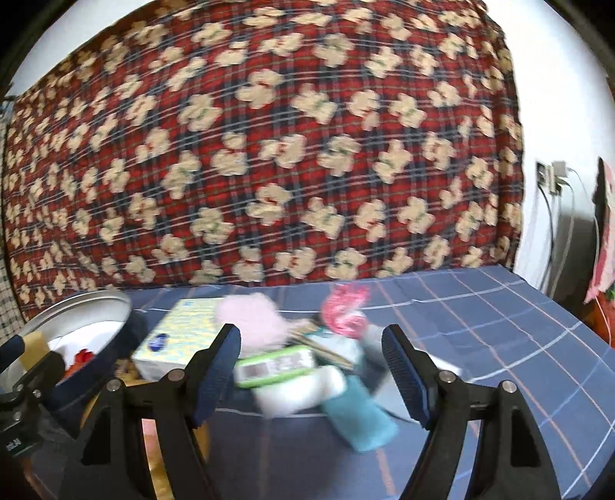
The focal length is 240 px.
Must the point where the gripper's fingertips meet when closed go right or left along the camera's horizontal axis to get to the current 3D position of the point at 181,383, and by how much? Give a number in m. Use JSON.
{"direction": "left", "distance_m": 0.046}

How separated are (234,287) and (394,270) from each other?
0.321m

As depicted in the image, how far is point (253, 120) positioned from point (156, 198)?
222mm

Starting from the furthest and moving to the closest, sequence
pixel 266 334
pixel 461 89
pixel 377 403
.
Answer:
pixel 461 89 → pixel 266 334 → pixel 377 403

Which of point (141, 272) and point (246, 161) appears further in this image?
point (141, 272)

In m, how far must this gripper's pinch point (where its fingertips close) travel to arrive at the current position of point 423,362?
0.066

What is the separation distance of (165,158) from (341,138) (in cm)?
31.1

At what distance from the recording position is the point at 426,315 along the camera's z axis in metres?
0.320

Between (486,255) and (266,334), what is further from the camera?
(486,255)

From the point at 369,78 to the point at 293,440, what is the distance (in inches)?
20.79

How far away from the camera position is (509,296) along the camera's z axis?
1.070 ft

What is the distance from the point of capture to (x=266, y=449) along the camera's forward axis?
0.473ft

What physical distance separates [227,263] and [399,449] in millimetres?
399

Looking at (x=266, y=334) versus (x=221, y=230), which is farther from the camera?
(x=221, y=230)

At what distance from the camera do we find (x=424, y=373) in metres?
0.072

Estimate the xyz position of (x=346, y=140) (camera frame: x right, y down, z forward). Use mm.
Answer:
(63, -214, 363)

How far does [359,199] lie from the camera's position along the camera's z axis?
413 millimetres

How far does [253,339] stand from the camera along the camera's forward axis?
0.205m

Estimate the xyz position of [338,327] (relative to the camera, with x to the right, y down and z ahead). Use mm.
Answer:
(30, 66, 246)

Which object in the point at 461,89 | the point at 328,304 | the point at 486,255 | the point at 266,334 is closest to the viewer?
the point at 266,334

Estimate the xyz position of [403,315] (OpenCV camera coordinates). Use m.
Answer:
(0.138, 0.075, 0.327)

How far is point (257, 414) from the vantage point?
7.08 inches

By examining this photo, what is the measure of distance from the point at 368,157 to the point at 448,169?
0.173 m

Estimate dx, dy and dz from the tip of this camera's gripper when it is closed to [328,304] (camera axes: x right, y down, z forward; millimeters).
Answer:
(18, 5, 122)

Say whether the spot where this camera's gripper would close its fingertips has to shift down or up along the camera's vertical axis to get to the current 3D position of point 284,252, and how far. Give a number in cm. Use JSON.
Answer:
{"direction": "up", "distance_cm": 5.9}

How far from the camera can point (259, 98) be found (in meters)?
0.313

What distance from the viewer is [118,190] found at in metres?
0.330
